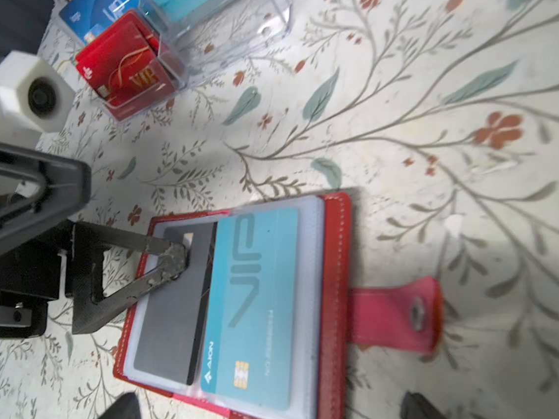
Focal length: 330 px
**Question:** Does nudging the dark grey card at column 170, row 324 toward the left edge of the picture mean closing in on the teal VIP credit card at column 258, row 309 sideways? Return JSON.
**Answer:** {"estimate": "no"}

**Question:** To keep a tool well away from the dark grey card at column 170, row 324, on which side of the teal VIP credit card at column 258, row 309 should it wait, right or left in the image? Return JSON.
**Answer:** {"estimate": "right"}

